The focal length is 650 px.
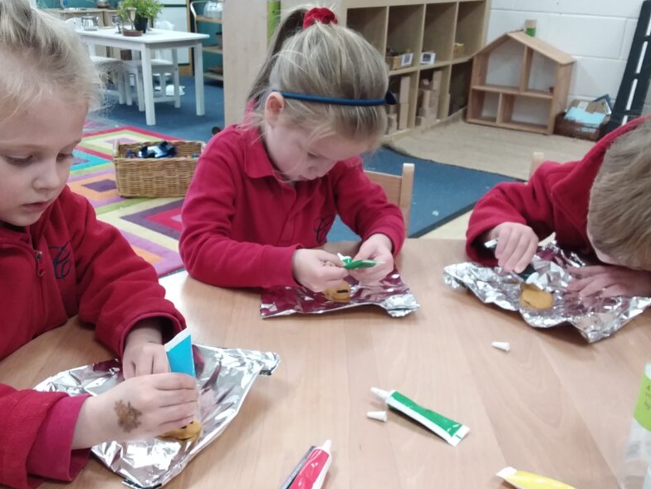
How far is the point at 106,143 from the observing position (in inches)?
150

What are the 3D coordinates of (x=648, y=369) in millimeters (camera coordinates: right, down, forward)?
(317, 123, 651)

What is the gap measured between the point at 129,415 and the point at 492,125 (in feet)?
12.9

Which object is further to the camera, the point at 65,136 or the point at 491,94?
the point at 491,94

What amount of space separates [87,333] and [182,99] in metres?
4.46

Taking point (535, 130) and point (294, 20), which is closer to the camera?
point (294, 20)

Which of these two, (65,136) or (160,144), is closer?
(65,136)

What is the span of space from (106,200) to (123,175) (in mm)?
142

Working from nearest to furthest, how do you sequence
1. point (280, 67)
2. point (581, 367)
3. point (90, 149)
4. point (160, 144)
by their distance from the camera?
point (581, 367)
point (280, 67)
point (160, 144)
point (90, 149)

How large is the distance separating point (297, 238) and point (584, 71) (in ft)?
10.8

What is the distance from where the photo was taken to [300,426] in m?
0.70

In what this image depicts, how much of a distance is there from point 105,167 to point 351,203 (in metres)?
2.48

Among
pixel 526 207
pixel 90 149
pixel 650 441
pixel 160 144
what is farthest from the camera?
pixel 90 149

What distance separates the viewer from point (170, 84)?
562cm

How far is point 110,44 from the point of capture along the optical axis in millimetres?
4165

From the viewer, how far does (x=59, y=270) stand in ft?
2.89

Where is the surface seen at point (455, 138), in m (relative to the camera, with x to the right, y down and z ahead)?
(0.78, -0.64, 3.92)

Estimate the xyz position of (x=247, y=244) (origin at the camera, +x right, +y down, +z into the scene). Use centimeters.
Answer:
(-12, 0, 102)

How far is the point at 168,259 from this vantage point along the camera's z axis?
7.85ft

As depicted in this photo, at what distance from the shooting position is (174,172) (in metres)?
2.97

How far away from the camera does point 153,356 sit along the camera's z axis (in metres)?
0.75

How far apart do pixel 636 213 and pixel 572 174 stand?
0.26m

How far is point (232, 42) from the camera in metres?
3.23
